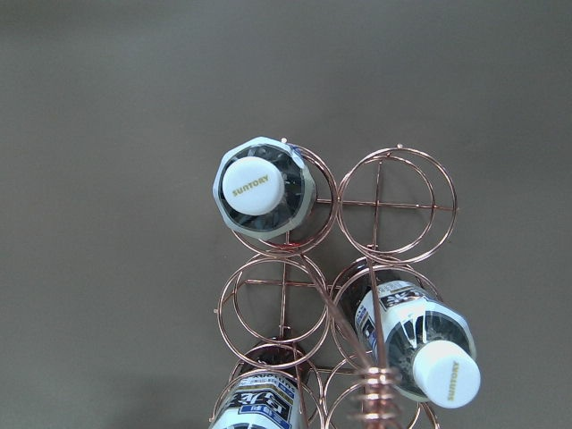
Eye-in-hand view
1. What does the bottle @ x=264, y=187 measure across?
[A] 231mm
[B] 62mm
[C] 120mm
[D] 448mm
[B] 62mm
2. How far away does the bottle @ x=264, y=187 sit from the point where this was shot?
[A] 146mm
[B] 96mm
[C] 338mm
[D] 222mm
[D] 222mm
